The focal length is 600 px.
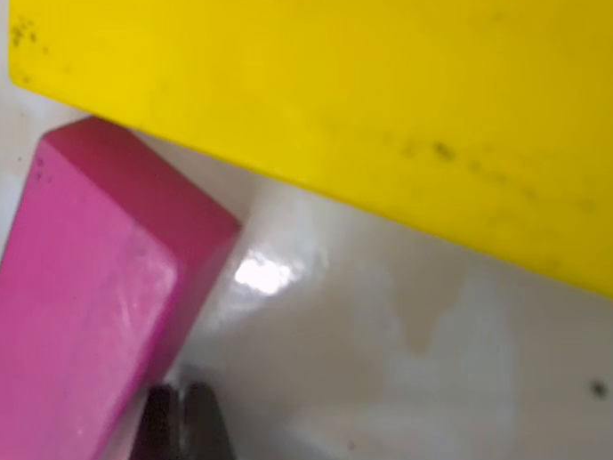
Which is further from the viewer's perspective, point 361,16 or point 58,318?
point 58,318

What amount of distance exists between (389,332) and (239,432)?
0.106ft

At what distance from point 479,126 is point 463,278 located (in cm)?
2.7

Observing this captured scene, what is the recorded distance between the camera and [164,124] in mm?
71

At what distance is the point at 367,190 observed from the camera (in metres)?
0.064

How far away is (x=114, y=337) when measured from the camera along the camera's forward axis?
84 millimetres

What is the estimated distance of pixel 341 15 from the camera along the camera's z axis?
0.195 ft

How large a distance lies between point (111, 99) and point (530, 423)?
0.063 meters

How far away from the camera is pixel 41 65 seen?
0.247 feet

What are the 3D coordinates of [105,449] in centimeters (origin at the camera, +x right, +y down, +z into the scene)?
(-3.0, 3.0, 9.3)

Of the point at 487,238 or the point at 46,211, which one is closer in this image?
the point at 487,238

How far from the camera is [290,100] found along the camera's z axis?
6.4cm

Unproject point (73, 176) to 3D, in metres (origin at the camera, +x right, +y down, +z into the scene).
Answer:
(-0.032, -0.007, 0.079)

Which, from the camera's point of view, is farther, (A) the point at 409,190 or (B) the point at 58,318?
(B) the point at 58,318

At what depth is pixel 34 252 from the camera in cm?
8.6

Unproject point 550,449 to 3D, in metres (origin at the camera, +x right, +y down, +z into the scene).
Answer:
(0.027, 0.023, 0.084)

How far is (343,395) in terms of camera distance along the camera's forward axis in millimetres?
94

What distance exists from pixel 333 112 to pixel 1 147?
0.075 m

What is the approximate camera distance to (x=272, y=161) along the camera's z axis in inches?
2.64
